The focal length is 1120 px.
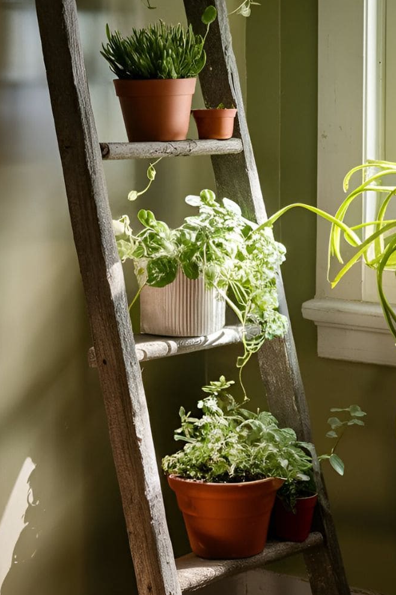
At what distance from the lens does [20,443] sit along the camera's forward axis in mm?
2429

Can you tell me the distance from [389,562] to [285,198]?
3.06ft

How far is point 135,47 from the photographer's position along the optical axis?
2316 millimetres

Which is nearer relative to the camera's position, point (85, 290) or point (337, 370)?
point (85, 290)

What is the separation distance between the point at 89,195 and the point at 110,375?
1.16 feet

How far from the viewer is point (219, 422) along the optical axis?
2.43 meters

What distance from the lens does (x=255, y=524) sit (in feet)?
7.70

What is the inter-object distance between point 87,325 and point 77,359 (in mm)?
81

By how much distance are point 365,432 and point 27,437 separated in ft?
2.71

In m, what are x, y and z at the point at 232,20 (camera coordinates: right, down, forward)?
(0.09, -0.71, 2.82)

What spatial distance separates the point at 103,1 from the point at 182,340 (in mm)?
793

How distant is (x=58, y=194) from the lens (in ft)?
8.05

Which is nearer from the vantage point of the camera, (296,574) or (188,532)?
(188,532)

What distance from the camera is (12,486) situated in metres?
2.42

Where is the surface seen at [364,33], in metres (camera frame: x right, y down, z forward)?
(0.40, -0.63, 2.63)

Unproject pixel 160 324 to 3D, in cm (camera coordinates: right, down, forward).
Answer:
(-8, 6, 238)

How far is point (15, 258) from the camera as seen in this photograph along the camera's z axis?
7.80ft

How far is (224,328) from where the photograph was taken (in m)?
2.45

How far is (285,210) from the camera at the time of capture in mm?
2477

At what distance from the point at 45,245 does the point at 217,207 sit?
0.39 metres

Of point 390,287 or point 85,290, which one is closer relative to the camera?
point 85,290
